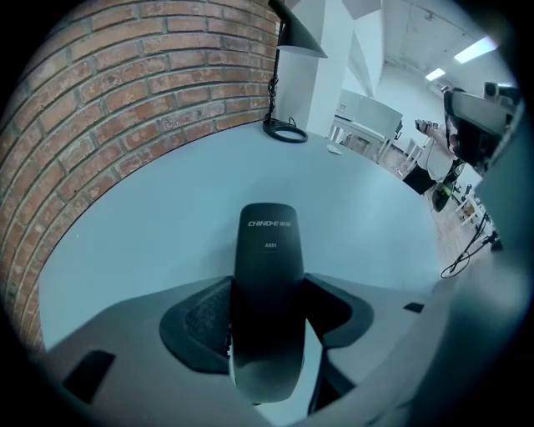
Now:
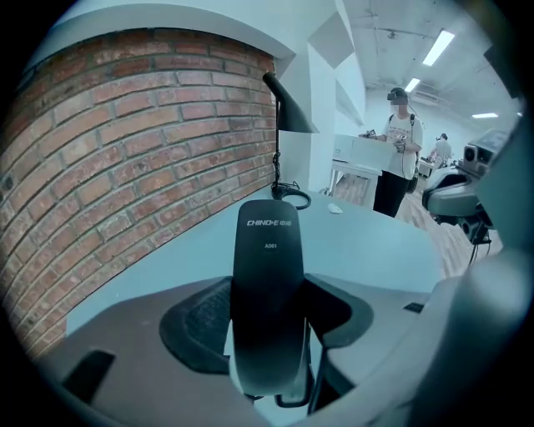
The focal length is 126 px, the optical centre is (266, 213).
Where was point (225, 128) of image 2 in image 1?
[216, 44]
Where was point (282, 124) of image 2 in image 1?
[284, 40]
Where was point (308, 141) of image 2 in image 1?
[312, 76]
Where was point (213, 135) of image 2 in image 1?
[199, 50]
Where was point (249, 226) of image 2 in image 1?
moved
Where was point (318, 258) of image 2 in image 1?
[312, 189]
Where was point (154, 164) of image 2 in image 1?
[126, 77]
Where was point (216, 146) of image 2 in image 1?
[202, 61]
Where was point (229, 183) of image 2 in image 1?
[212, 107]
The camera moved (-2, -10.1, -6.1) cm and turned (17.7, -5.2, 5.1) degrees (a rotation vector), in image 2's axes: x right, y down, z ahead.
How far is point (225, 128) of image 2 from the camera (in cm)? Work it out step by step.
Same point in image 1: (216, 44)
Lens distortion: too large to triangulate
Estimated depth ≈ 40.1 cm
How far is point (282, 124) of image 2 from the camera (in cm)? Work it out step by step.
Same point in image 1: (284, 40)
Lens distortion: too large to triangulate
Estimated depth ≈ 34.8 cm
